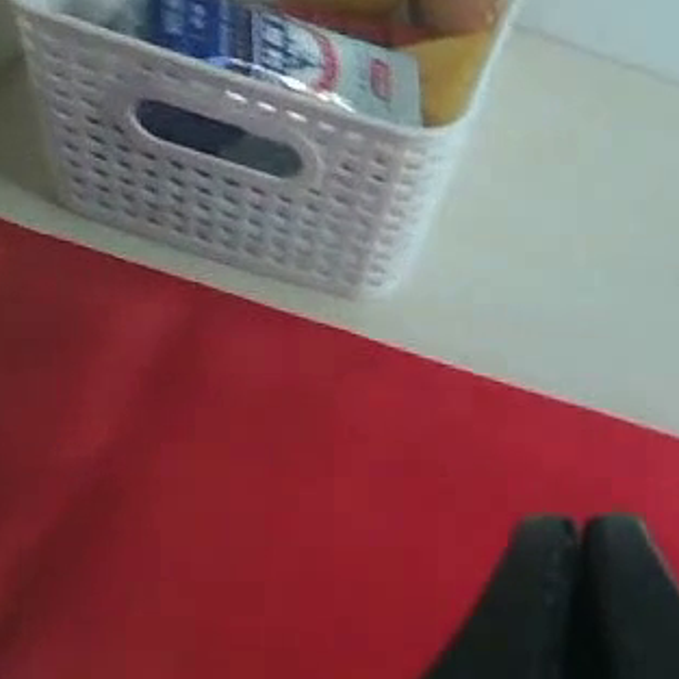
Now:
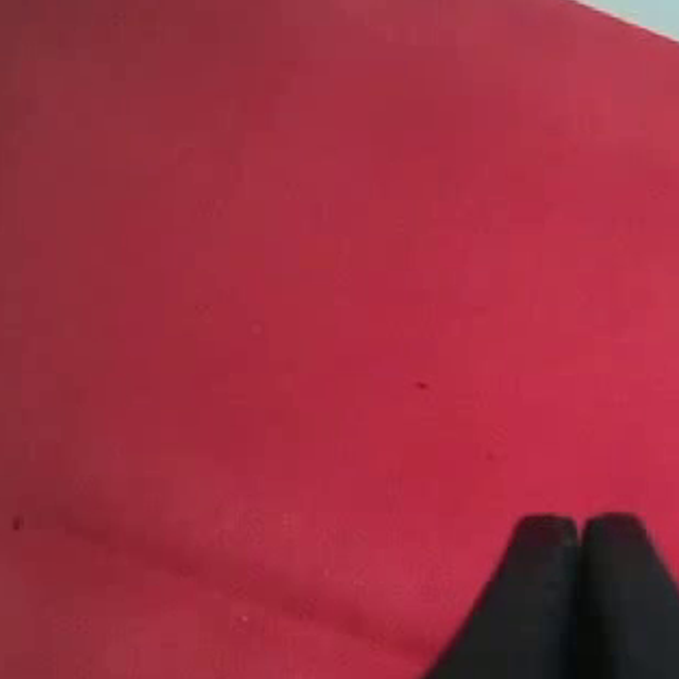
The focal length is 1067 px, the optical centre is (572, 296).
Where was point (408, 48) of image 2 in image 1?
[412, 425]
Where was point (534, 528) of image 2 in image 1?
on the gripper
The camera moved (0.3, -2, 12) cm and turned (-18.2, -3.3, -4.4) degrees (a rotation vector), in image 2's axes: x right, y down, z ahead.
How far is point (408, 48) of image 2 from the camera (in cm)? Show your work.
Same point in image 1: (412, 425)
Lens distortion: small
With the camera's turn undone = (412, 425) rotated by (18.2, 3.3, 4.4) degrees = (477, 73)
Shift in x = 477 - 408 = 69 px
Pixels from centre = 477 - 572 = -95 px
Depth = (focal length * move right - pixels from centre * move ahead) / shift = (1067 * 0.3 - (-95) * 12) / 69 = (320.1 - (-1140)) / 69 = 1460.1 / 69 = 21.2 cm
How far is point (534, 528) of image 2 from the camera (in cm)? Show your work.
Same point in image 1: it moves with the camera, so can't triangulate
Depth by eye ~ 11.1 cm
